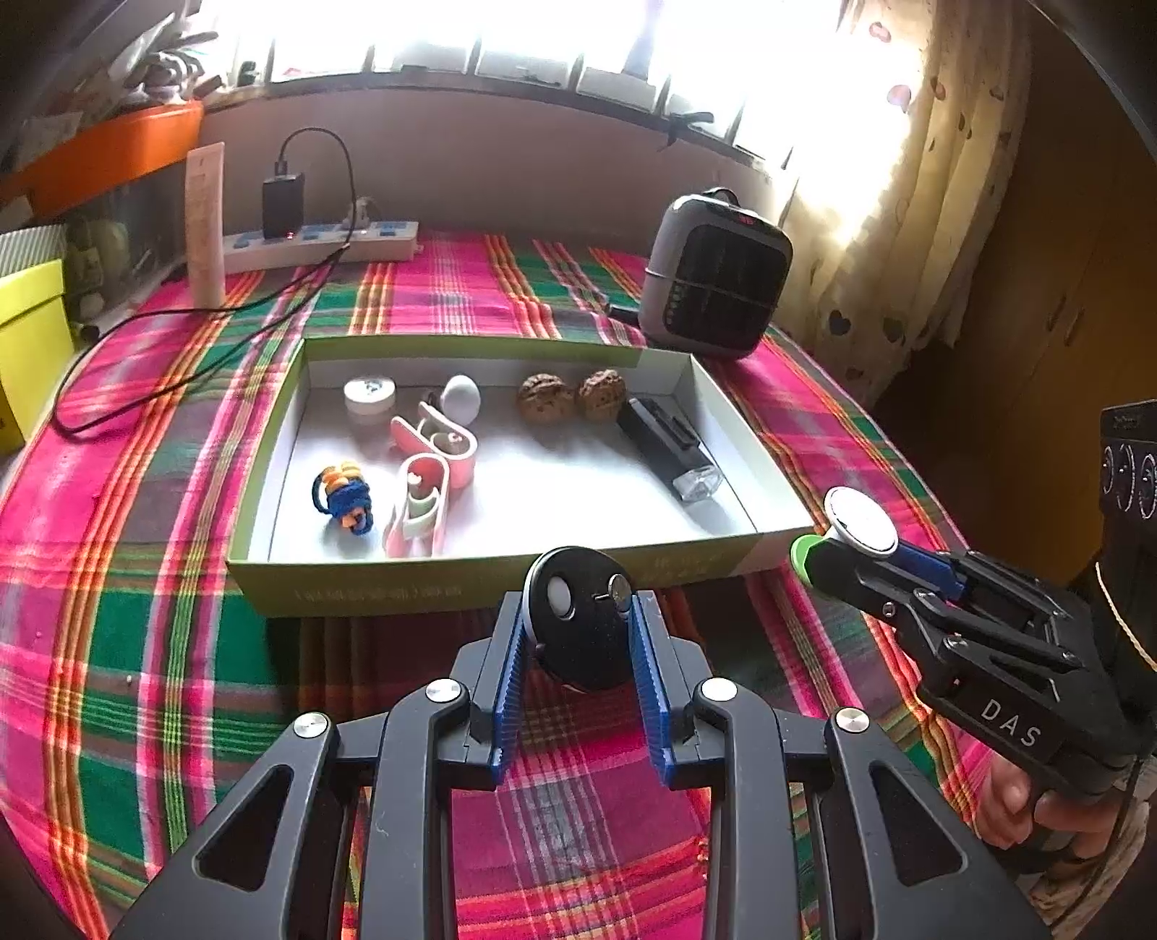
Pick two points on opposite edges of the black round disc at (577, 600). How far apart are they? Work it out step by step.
Physical span ≈ 3.7 cm
Endpoints: (577, 688), (578, 546)
Span in the image = √((578 − 577)² + (688 − 546)²) = 142 px
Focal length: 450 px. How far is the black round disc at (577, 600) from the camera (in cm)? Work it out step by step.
Depth = focal length × physical span ÷ span in the image = 450 × 3.7 ÷ 142 = 11.7 cm
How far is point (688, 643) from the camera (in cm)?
9.6
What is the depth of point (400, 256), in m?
0.37
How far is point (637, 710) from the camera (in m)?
0.15
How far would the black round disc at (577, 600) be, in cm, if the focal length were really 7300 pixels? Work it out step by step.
Depth = focal length × physical span ÷ span in the image = 7300 × 3.7 ÷ 142 = 190.2 cm
